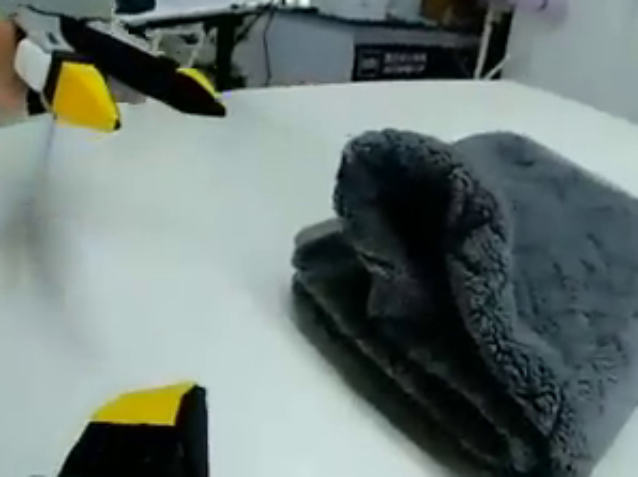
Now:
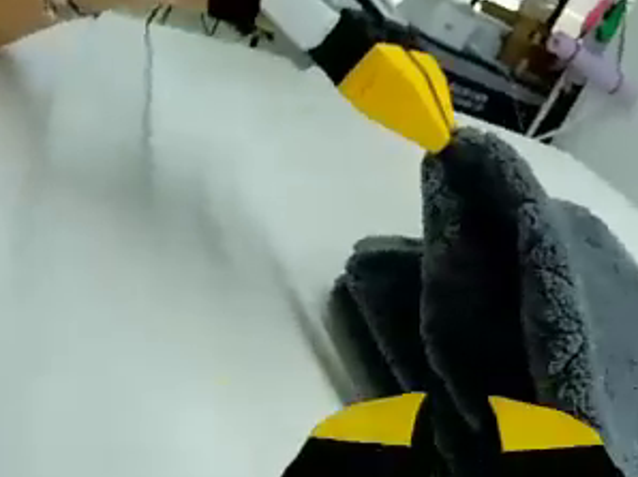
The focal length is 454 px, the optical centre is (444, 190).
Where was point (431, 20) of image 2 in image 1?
[345, 2]
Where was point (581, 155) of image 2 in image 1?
[532, 78]
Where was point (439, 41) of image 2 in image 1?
[359, 19]
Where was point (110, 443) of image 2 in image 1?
out of view
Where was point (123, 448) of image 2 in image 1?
out of view
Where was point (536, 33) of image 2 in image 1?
out of view
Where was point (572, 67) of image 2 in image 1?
out of view
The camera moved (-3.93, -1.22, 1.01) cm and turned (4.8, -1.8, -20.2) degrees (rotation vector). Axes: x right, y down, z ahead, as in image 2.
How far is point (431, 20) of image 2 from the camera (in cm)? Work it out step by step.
Match in image 1: (345, 2)
Lens distortion: too large to triangulate
Estimated depth ≈ 225.2 cm
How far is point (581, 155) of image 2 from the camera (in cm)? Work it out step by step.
Match in image 1: (532, 78)
Lens distortion: small
With the camera's turn undone = (532, 78) rotated by (-4.8, 1.8, 20.2) degrees = (572, 155)
Parallax in x = 572 − 581 = -9 px, too small to triangulate
Estimated depth ≈ 270.9 cm
